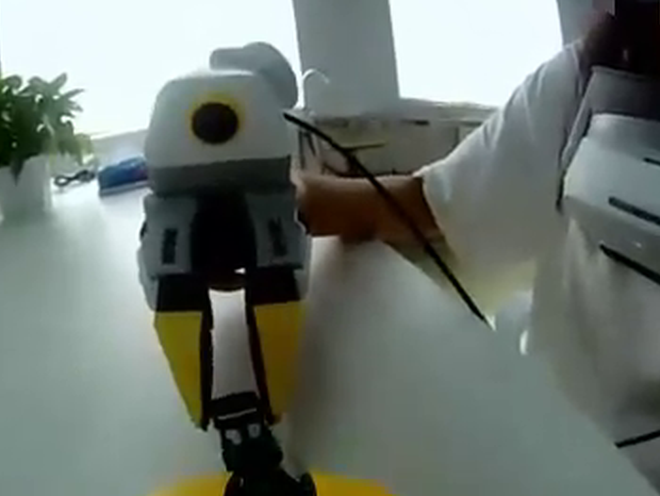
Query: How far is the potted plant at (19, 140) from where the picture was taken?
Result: 0.65 m
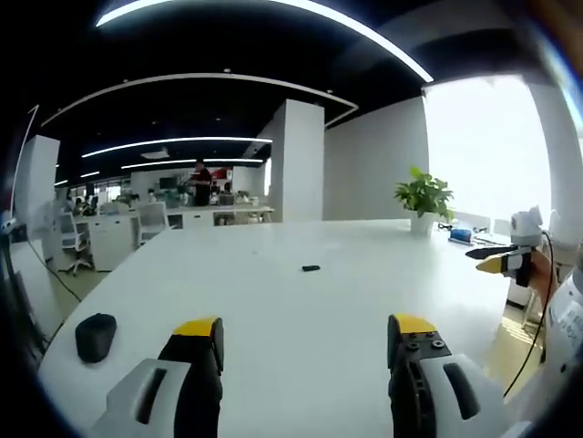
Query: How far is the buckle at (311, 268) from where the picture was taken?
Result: 0.46 m
